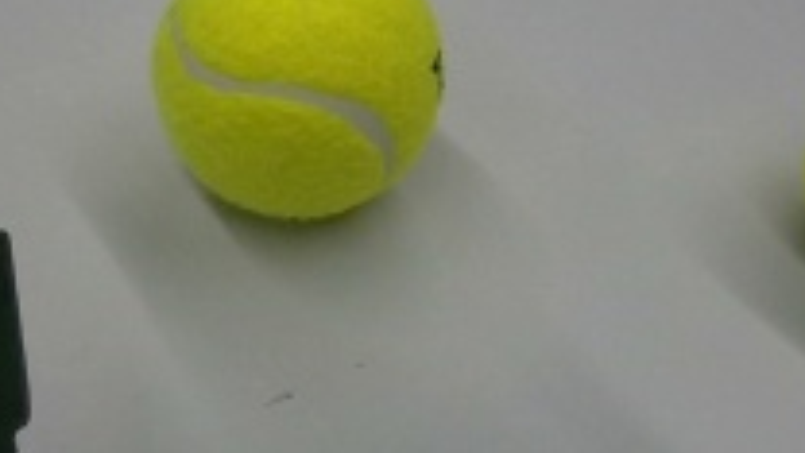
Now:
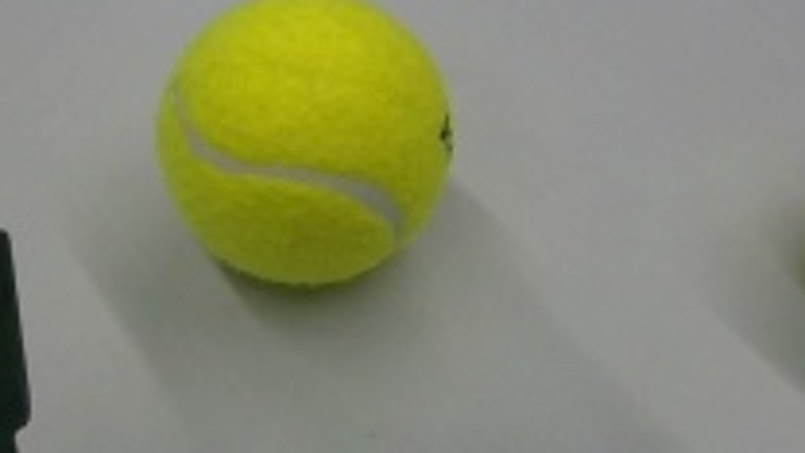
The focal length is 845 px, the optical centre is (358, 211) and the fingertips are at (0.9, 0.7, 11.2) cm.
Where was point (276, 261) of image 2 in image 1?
[268, 184]
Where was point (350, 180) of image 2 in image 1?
[342, 100]
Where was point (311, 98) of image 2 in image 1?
[306, 18]
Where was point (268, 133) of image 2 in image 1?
[263, 50]
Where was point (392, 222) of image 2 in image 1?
[383, 148]
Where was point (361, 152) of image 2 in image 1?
[354, 73]
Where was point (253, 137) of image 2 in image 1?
[248, 54]
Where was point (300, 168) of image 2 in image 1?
[293, 86]
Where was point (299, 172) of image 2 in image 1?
[293, 90]
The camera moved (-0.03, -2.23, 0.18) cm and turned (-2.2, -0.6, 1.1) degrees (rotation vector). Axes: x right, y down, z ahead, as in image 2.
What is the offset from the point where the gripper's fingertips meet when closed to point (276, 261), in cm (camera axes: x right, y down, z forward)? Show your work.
Match in image 1: (268, 184)
Lens distortion: small
Corrected for the turn = (268, 184) rotated by (2.2, 0.6, -1.1) degrees = (276, 153)
Parallax in y = 153 − 261 = -108 px
Pixels from centre = 153 − 211 = -58 px
Depth = (focal length × move down − pixels from centre × move ahead) / parallax = (845 × (-2.23) − (-58) × 0.18) / (-108) = (-1884.35 − (-10.44)) / (-108) = -1873.91 / (-108) = 17.4 cm
Right of the camera = (x − centre x) × depth / focal length = (276 − 358) × 17.4 / 845 = -1.7 cm
Down from the camera = (y − centre y) × depth / focal length = (261 − 211) × 17.4 / 845 = 1.0 cm
Offset = (right, down, depth) − fingertips = (-1.7, 1.0, 17.4) − (0.9, 0.7, 11.2) = (-2.6, 0.3, 6.2) cm
Between the fingers? no
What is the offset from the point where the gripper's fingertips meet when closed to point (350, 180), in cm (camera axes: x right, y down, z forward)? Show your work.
Match in image 1: (342, 100)
Lens distortion: small
Corrected for the turn = (342, 100) rotated by (2.2, 0.6, -1.1) degrees = (348, 67)
Parallax in y = 67 − 180 = -113 px
Pixels from centre = 67 − 211 = -144 px
Depth = (focal length × move down − pixels from centre × move ahead) / parallax = (845 × (-2.23) − (-144) × 0.18) / (-113) = (-1884.35 − (-25.92)) / (-113) = -1858.43 / (-113) = 16.4 cm
Right of the camera = (x − centre x) × depth / focal length = (350 − 358) × 16.4 / 845 = -0.2 cm
Down from the camera = (y − centre y) × depth / focal length = (180 − 211) × 16.4 / 845 = -0.6 cm
Offset = (right, down, depth) − fingertips = (-0.2, -0.6, 16.4) − (0.9, 0.7, 11.2) = (-1.1, -1.3, 5.2) cm
Between the fingers? no
